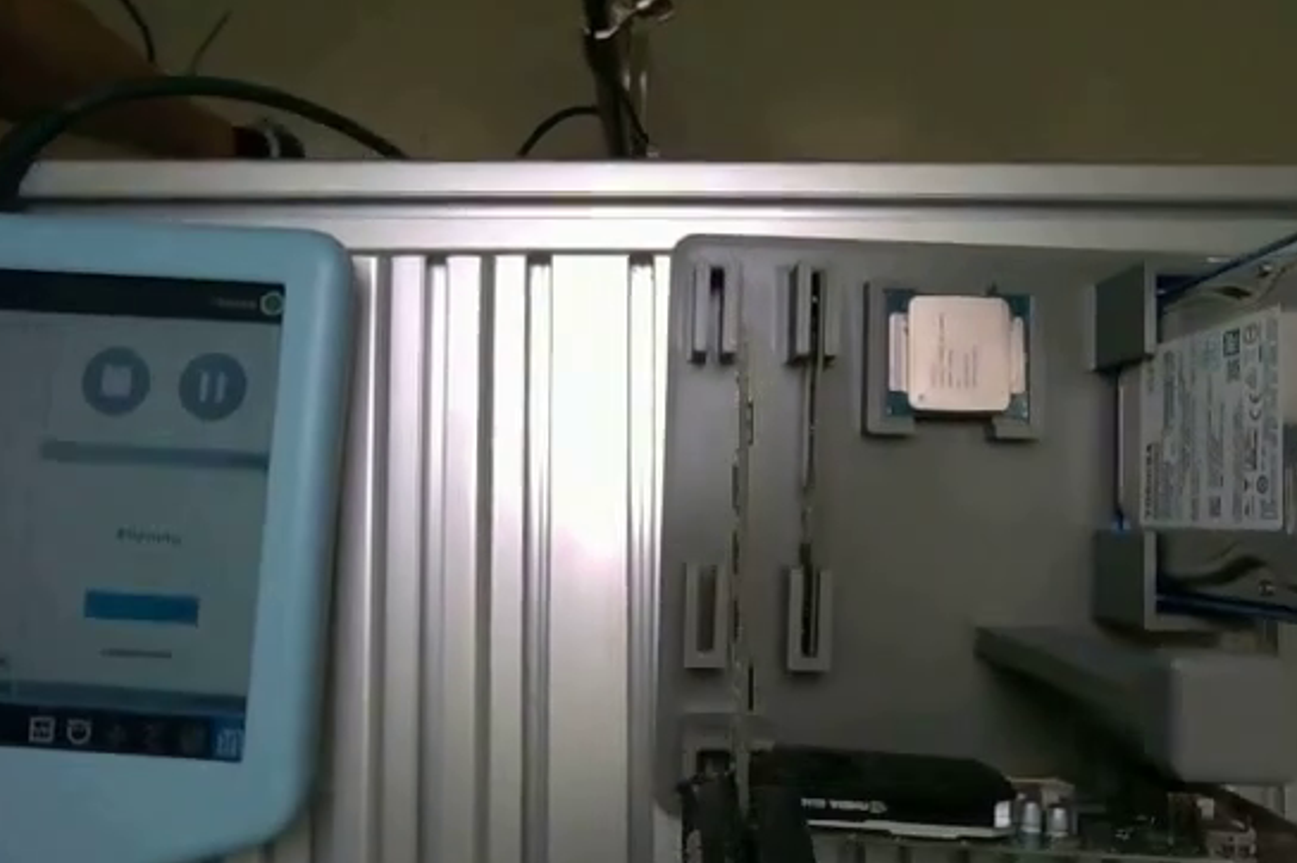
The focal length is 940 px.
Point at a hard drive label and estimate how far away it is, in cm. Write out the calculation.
Pixel: (1209, 437)
Opposite edges: (1213, 327), (1213, 528)
Apparent span = 528 - 327 = 201 px
Real span ≈ 6.2 cm
Depth = focal length · real span / apparent span = 940 · 6.2 / 201 = 29.0 cm
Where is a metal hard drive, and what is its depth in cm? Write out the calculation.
Pixel: (1274, 466)
Opposite edges: (1274, 249), (1274, 616)
Apparent span = 616 - 249 = 367 px
Real span ≈ 10.4 cm
Depth = focal length · real span / apparent span = 940 · 10.4 / 367 = 26.6 cm
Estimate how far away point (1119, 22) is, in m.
1.26
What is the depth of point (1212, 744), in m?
0.21
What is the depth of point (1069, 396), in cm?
35.3
